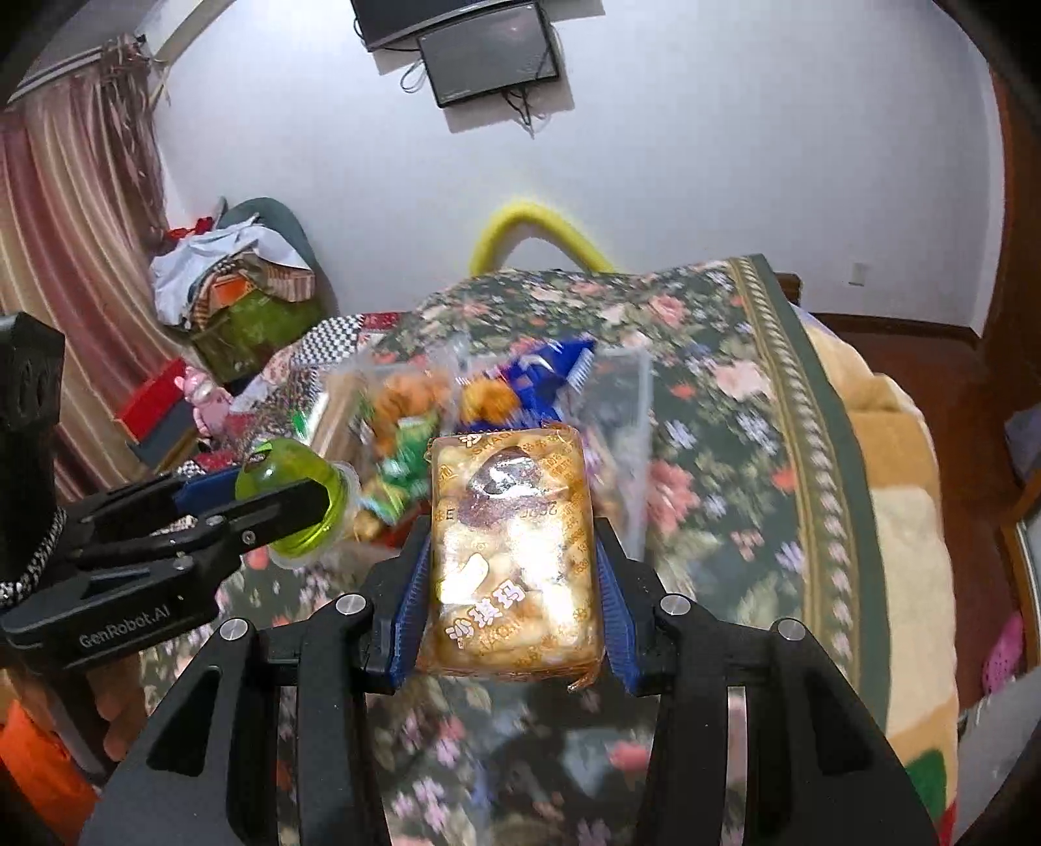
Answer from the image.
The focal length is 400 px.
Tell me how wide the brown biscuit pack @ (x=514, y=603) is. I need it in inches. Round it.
About 2 in.

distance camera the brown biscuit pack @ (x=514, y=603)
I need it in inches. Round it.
4 in.

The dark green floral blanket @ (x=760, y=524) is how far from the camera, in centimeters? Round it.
Depth: 21 cm.

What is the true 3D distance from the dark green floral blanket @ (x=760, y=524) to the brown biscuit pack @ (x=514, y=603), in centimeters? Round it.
Just about 19 cm.

